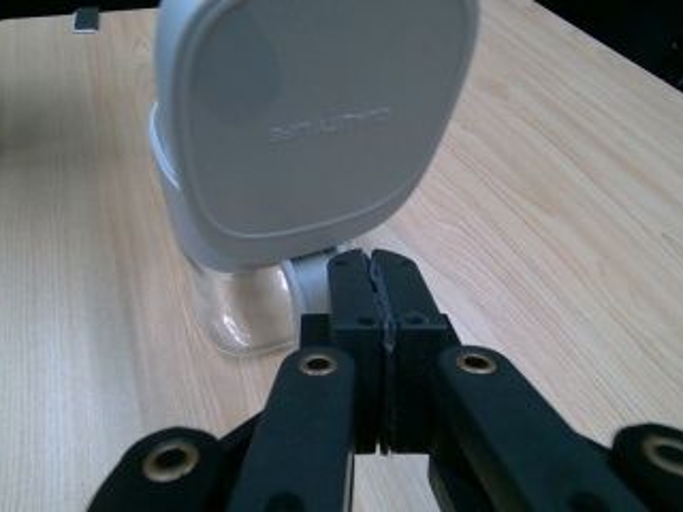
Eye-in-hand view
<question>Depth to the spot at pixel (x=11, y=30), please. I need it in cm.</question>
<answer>41 centimeters.</answer>
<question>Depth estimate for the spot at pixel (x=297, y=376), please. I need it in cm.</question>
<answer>7 centimeters.</answer>
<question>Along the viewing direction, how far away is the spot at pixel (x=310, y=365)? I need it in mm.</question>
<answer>74 millimeters.</answer>
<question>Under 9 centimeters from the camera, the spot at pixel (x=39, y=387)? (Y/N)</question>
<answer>N.</answer>
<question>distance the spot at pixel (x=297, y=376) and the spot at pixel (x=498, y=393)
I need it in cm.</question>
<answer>3 centimeters.</answer>
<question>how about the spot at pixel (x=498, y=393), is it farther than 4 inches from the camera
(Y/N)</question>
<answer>N.</answer>
